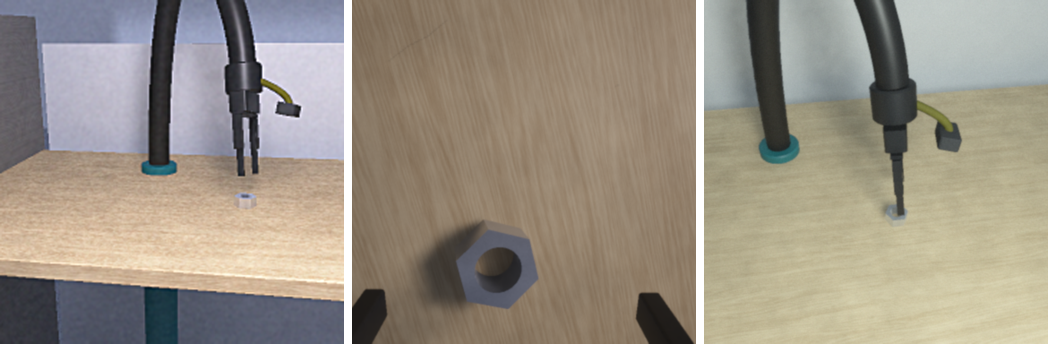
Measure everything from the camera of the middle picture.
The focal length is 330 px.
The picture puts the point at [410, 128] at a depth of 6.6 inches.
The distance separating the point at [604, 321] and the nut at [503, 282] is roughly 3.0 inches.
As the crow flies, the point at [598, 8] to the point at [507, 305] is 6.6 inches.
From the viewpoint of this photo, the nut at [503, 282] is 7.0 inches away.
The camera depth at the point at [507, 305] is 6.7 inches.
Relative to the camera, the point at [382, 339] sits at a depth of 6.9 inches.
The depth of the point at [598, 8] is 7.2 inches.
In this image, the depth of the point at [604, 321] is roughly 8.2 inches.
